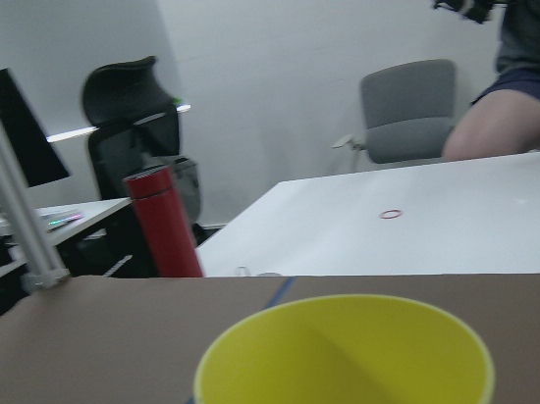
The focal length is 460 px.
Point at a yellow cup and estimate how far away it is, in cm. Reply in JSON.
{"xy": [374, 382], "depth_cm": 14.2}
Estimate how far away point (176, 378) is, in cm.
40.8
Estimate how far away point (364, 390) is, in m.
0.143
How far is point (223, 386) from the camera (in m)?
0.126
